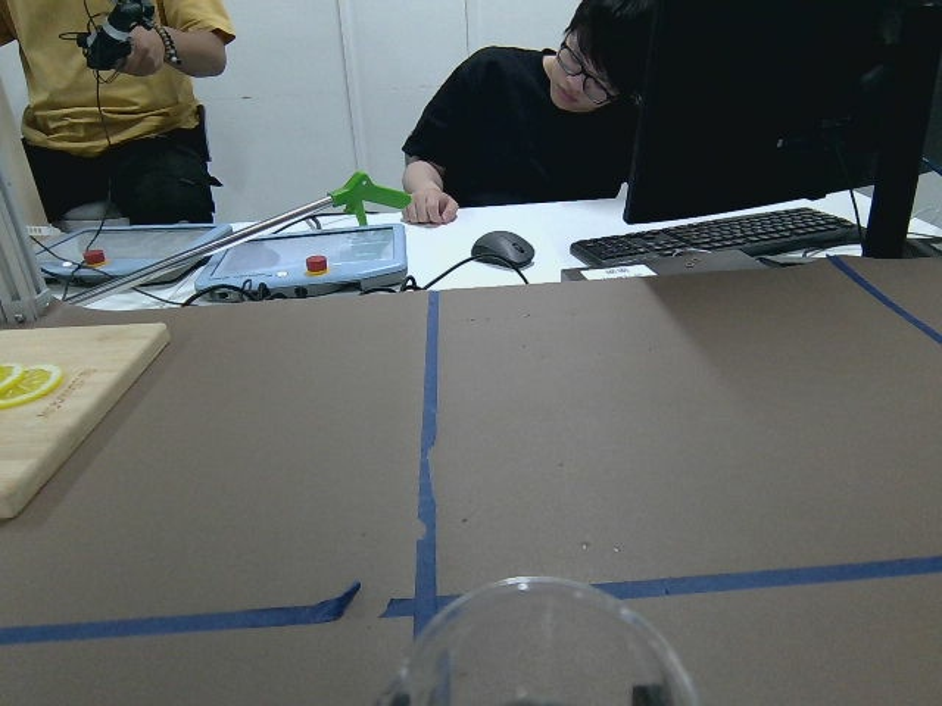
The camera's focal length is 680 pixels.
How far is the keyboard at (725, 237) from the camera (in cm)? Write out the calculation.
Real span ~ 44.5 cm
Edges: (575, 257), (851, 222)
Apparent span = sqrt((851 - 575)**2 + (257 - 222)**2) = 278 px
Distance from the camera = focal length * real span / apparent span = 680 * 44.5 / 278 = 108.8 cm
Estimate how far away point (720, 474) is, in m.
0.398
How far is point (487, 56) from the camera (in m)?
1.398
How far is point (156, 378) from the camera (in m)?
0.538
